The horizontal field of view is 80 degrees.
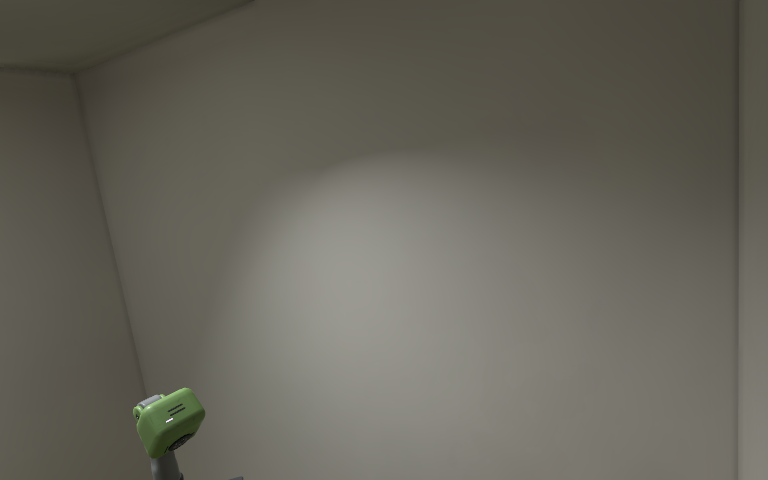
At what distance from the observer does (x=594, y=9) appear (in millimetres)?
1113

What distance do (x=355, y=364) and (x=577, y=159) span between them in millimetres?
1060

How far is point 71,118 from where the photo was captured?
2221 mm

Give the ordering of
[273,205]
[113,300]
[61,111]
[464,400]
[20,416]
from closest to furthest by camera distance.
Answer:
[464,400] < [273,205] < [20,416] < [61,111] < [113,300]

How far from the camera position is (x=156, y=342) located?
235.8 centimetres

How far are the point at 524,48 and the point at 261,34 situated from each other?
3.075 ft

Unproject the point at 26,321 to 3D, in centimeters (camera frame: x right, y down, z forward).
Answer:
(-160.2, 36.5, 204.0)

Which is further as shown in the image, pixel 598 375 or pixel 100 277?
pixel 100 277

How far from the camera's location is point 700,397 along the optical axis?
3.846 feet

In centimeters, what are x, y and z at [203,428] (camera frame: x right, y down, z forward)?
(-91.5, 95.6, 230.8)

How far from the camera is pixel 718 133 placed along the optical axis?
1043 millimetres

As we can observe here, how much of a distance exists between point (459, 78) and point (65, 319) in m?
2.119

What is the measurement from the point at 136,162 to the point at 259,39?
93.9cm

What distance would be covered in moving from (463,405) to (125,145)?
6.215 feet

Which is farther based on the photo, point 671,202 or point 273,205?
point 273,205

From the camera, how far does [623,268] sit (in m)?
1.199

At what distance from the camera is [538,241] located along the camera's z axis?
129.3cm

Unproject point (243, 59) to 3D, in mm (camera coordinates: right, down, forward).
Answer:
(-521, -669, 1687)

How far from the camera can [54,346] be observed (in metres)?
2.133

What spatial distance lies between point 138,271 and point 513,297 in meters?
1.884

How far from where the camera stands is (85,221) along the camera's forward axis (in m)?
2.264

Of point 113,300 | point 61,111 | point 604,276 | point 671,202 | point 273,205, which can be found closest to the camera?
point 671,202

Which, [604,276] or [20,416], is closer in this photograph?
[604,276]
